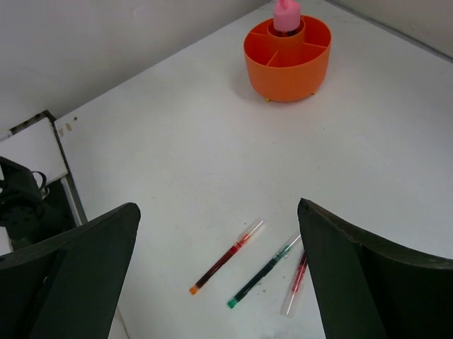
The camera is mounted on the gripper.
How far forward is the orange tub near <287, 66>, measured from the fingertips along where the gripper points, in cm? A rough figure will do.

37

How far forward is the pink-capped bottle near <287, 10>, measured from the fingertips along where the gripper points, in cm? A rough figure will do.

38

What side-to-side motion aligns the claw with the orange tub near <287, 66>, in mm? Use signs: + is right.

+109

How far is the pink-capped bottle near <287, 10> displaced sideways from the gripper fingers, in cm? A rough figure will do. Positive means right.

+10

